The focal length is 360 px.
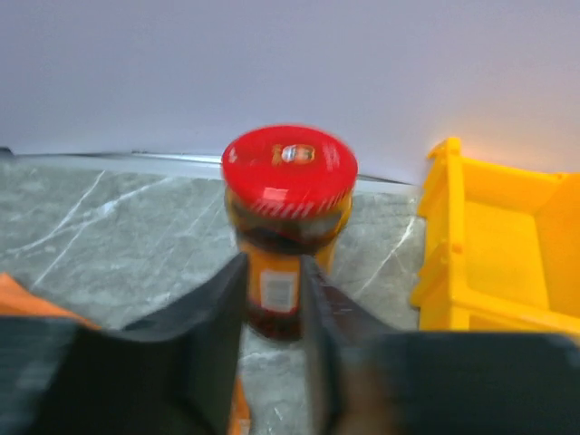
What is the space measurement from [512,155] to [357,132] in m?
0.142

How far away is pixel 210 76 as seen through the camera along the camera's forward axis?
0.275 meters

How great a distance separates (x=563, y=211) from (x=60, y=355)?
35.1 centimetres

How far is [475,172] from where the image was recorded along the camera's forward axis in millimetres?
308

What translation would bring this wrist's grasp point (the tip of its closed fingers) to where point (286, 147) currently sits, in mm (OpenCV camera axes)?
(5, -53, 23)

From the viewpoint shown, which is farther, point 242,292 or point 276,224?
point 276,224

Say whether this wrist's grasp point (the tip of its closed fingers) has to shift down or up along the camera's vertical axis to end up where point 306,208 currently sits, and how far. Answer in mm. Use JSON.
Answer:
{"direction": "up", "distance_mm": 22}

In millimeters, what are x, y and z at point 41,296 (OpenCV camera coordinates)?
(-187, 58, 265)

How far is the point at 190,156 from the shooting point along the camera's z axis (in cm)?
35.0

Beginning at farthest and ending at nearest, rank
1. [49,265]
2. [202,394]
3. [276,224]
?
[49,265]
[276,224]
[202,394]

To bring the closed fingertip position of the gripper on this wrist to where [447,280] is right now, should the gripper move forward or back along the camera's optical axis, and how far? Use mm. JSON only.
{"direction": "forward", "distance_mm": 55}

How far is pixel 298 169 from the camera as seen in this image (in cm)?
16.1

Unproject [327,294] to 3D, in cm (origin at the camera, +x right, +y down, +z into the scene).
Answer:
(1.1, 2.1, 9.9)

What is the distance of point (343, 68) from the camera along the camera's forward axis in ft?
0.860

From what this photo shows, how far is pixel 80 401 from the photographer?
0.043 metres

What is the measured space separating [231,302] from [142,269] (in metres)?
0.197

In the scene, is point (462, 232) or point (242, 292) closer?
point (242, 292)

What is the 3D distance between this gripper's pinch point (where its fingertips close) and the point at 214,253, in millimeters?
155

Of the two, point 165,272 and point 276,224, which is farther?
point 165,272

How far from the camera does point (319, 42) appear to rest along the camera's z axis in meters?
0.246

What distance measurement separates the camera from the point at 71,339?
0.040 m

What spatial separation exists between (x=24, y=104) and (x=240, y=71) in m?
0.199

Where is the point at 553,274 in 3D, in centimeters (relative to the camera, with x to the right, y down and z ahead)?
(21.0, 4.3, 27.8)

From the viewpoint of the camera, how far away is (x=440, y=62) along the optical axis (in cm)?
25.2

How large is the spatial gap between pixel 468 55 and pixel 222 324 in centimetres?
25.0

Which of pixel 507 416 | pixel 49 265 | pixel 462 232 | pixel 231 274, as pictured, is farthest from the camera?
pixel 49 265

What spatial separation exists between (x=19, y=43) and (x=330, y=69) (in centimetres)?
23.0
